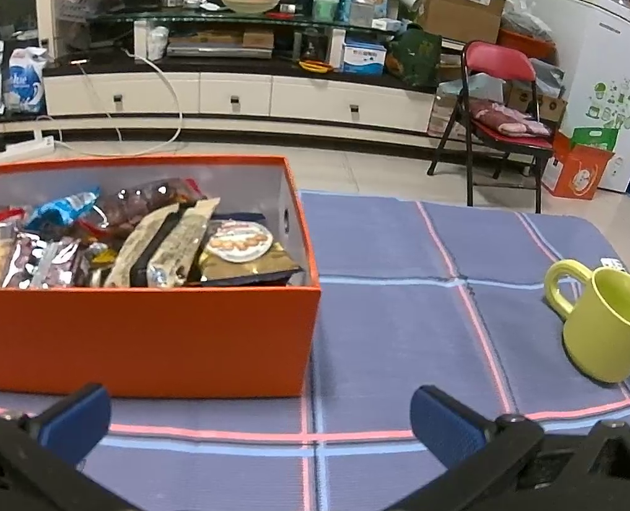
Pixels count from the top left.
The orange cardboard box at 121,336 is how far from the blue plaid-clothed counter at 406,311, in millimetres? About 250 millimetres.
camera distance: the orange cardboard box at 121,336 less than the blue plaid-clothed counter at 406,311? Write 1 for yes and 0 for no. 1
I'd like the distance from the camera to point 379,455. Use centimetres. About 28.9 centimetres.
